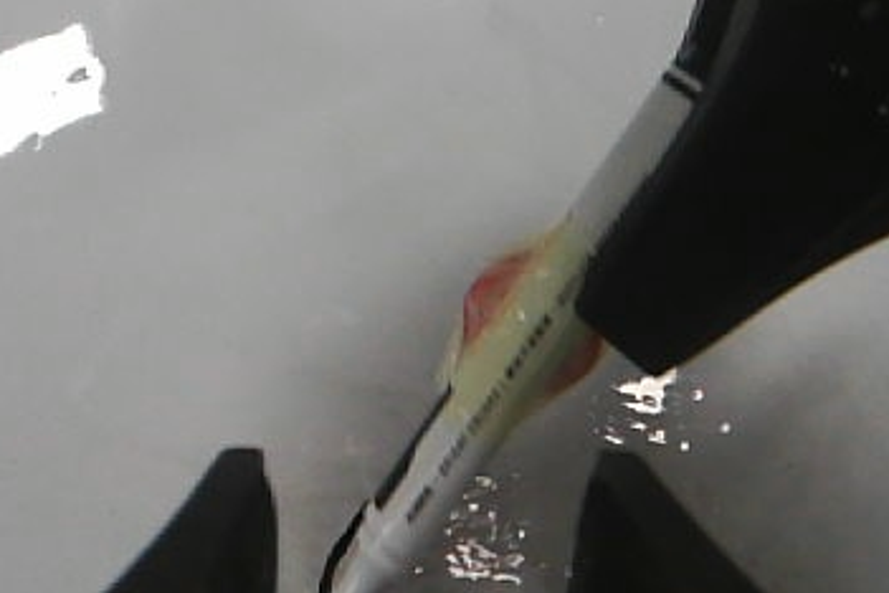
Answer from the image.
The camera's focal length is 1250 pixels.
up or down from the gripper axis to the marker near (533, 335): down
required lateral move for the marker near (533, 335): right
